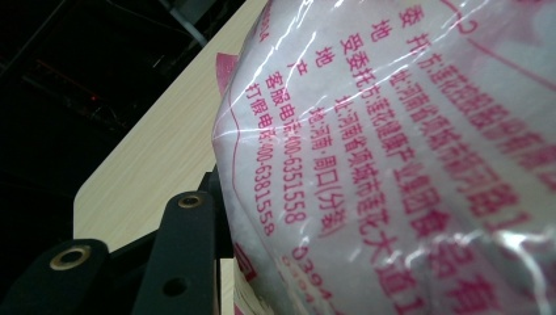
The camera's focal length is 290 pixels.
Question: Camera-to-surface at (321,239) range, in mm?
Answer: about 62 millimetres

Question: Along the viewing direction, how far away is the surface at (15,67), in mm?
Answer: about 1063 millimetres

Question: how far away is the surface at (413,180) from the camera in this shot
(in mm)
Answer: about 61 millimetres

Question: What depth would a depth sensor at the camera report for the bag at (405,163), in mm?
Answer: about 65 millimetres

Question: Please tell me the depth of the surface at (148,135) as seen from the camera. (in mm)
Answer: about 416 millimetres

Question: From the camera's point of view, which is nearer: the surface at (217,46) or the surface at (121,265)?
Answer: the surface at (121,265)

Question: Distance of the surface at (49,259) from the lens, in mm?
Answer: about 58 millimetres

